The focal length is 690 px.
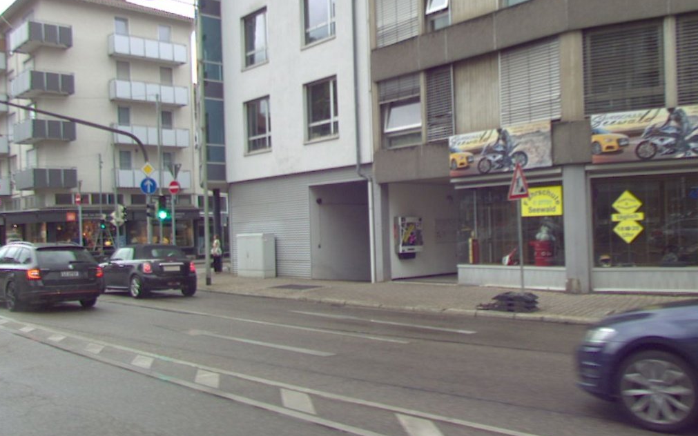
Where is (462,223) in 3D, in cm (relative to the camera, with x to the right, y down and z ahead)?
(365, 17, 2204)

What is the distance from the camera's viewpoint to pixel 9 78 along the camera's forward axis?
4771 cm

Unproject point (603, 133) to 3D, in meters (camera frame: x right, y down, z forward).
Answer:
(5.41, -1.73, 14.49)

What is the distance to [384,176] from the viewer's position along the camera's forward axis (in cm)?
1938

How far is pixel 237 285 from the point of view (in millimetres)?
21063

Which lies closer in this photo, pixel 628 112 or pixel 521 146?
pixel 628 112

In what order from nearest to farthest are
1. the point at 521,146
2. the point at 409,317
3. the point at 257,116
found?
the point at 409,317 < the point at 521,146 < the point at 257,116

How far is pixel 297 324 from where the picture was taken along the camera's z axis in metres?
12.2

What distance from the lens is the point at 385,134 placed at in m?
19.8

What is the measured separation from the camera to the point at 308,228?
22495 mm

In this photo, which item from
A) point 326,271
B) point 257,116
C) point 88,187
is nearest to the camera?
point 326,271

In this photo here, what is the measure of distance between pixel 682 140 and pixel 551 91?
9.71 feet

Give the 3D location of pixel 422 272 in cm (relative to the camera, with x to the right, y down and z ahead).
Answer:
(222, 162, 2075)

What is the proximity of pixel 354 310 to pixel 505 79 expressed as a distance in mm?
6528

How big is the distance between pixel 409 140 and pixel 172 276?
7330 millimetres

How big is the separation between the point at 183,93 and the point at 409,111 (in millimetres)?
31135

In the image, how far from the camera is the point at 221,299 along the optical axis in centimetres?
1732

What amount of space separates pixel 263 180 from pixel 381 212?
631 centimetres

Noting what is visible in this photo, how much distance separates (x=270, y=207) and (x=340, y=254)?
9.82 feet

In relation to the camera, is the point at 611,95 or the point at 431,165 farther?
the point at 431,165

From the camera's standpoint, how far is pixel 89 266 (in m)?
14.5

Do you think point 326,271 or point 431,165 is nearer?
point 431,165

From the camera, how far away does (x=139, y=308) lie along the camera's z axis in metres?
15.2
